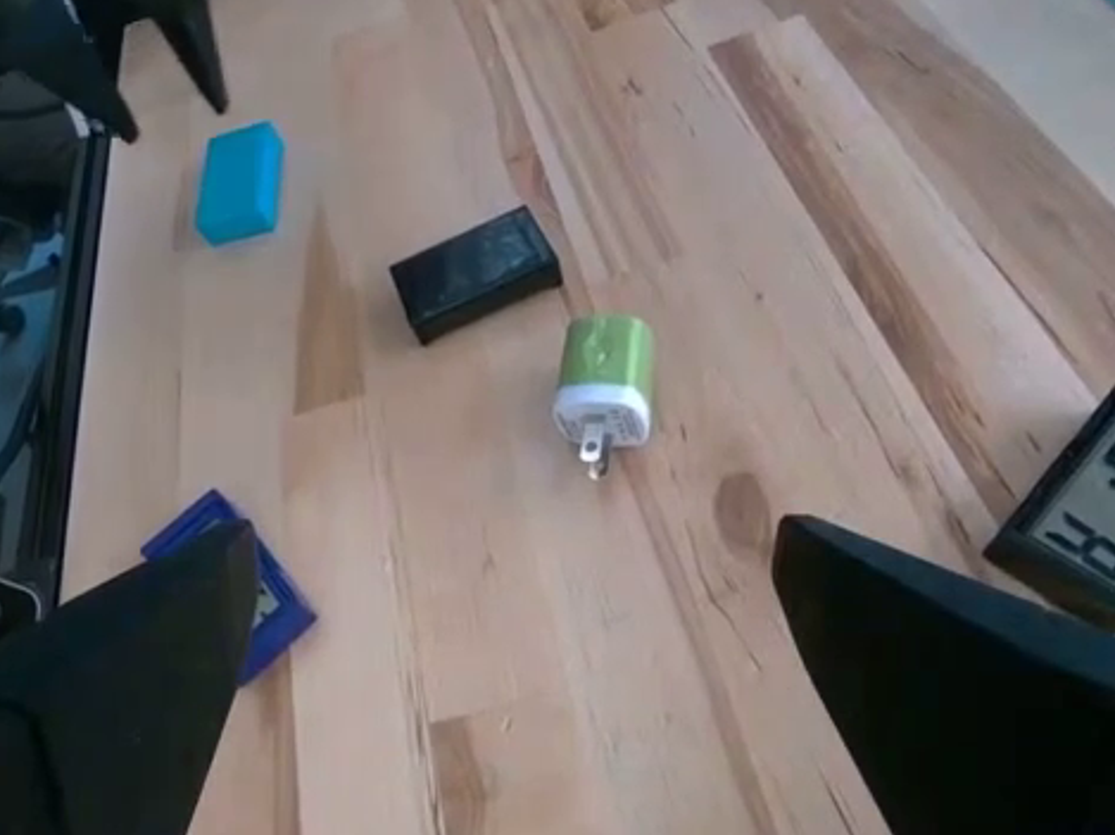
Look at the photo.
Q: The small black digital clock: which way does the flat black block @ (476, 270) have to move to get there, right or left?
A) left
B) right
A: B
Q: To be at the flat black block @ (476, 270), must the small black digital clock go farther from the camera or closer to it?
A) farther
B) closer
A: A
Q: which direction does the small black digital clock need to be dragged to reach the green-and-white plug adapter, right or left?
A) left
B) right
A: A
Q: The gripper's maximum opening is 0.02m. Is the green-and-white plug adapter too wide to go between the fingers?
A) No
B) Yes
A: B
